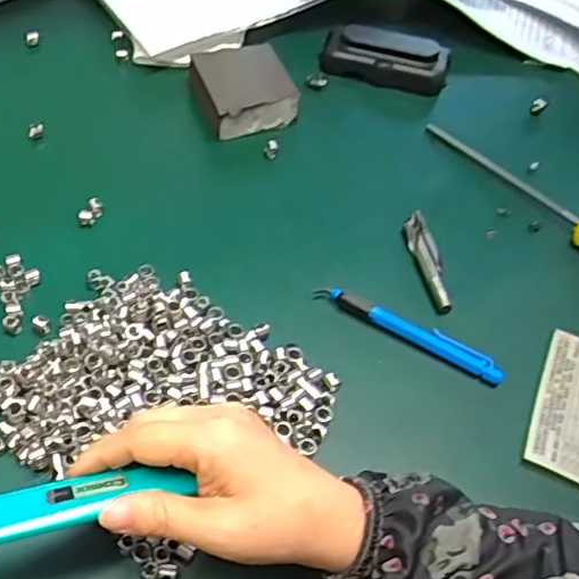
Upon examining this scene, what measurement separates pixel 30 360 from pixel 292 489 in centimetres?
19.2

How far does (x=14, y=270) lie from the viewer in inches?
16.76

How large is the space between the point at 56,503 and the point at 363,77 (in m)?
0.473

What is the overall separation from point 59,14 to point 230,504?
53.5 centimetres

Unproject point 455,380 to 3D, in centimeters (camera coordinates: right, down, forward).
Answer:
(10.4, 6.0, 43.9)

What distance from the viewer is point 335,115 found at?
1.942 ft

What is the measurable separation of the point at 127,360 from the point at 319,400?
117 millimetres

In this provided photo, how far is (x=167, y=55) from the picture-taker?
59.2 centimetres

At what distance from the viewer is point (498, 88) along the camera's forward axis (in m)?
0.674

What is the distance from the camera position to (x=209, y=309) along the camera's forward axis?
0.427m

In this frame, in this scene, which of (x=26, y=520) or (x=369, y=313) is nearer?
(x=26, y=520)

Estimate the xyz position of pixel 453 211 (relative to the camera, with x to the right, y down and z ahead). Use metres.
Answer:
(0.121, -0.056, 0.540)

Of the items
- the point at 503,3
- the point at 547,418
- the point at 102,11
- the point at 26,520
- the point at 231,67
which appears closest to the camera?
the point at 26,520

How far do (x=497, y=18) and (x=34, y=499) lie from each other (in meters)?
0.653

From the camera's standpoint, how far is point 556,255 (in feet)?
1.743

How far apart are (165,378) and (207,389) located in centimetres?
2.6

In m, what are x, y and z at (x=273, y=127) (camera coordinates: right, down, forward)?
(-0.016, -0.128, 0.569)

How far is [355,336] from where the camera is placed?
1.507ft

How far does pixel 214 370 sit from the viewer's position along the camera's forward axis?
1.304ft

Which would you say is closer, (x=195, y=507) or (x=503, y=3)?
(x=195, y=507)

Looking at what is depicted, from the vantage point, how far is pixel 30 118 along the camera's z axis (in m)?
0.541

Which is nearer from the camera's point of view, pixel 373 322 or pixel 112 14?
pixel 373 322

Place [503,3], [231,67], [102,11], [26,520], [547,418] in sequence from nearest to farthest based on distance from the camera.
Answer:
[26,520], [547,418], [231,67], [102,11], [503,3]
